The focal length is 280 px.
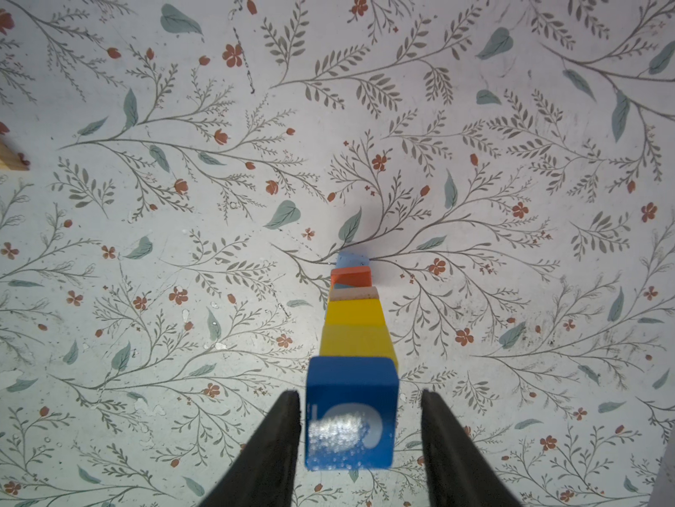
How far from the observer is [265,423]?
7.9 centimetres

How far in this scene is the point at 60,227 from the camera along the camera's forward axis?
267mm

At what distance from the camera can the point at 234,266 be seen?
0.27m

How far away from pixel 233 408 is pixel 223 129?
252 millimetres

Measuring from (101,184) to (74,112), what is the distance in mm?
55

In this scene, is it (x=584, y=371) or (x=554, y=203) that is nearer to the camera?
(x=554, y=203)

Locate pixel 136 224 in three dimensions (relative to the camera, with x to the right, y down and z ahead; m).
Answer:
(-0.176, -0.024, 0.265)

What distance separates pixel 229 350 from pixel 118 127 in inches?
8.08

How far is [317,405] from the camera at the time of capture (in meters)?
0.09

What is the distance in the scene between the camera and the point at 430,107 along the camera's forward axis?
235mm

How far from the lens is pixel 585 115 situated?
0.758ft

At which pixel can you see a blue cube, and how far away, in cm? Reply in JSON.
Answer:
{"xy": [350, 412], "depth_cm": 9.0}

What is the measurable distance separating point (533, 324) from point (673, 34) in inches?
10.51

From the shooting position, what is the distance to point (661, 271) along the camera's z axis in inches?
10.16

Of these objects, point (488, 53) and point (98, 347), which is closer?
point (488, 53)

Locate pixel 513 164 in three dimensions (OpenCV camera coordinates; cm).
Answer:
(16.1, -7.6, 24.2)

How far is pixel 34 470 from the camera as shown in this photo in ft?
1.06
